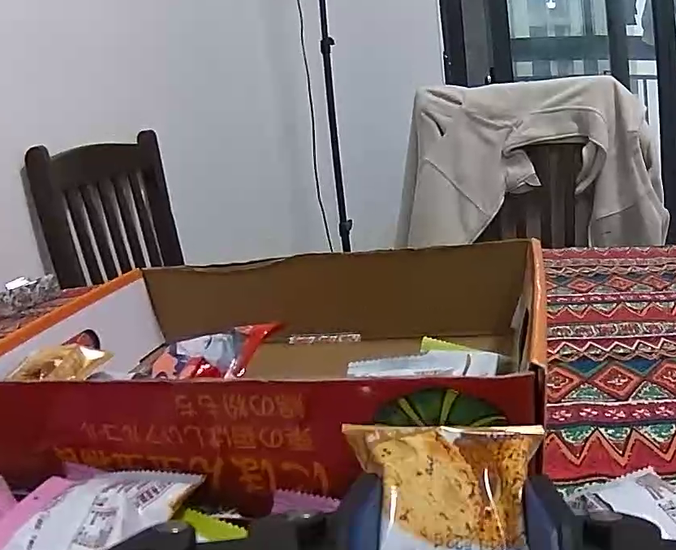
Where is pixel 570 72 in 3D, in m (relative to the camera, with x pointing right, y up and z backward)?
(0.781, 0.730, -1.928)

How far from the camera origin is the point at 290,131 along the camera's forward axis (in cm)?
203.1

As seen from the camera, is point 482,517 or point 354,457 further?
point 354,457

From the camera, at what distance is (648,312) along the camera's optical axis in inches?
17.20

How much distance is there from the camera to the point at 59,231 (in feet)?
3.26

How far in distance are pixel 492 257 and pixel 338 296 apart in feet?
0.39

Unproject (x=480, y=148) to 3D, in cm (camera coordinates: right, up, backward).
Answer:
(28.3, 26.2, -119.5)

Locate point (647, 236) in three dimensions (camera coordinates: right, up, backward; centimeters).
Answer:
(58.9, 8.5, -105.7)

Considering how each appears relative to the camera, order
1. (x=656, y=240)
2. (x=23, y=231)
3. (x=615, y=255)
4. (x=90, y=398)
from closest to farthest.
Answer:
1. (x=90, y=398)
2. (x=615, y=255)
3. (x=23, y=231)
4. (x=656, y=240)

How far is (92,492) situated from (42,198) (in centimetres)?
89.2

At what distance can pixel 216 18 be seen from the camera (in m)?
1.66

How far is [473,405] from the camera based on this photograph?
8.22 inches

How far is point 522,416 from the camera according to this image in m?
0.20

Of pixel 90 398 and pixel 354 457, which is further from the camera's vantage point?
pixel 90 398

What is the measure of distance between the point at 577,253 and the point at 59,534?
59.3cm

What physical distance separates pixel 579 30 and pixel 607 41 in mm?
109

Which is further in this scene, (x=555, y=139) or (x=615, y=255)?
(x=555, y=139)

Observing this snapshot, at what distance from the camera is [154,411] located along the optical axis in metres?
0.25

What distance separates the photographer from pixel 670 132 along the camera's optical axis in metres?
1.84

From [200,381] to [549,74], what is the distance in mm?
2022

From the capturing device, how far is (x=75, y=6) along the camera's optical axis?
42.41 inches

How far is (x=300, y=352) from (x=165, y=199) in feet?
3.14

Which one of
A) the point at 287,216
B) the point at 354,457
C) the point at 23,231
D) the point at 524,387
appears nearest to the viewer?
the point at 524,387
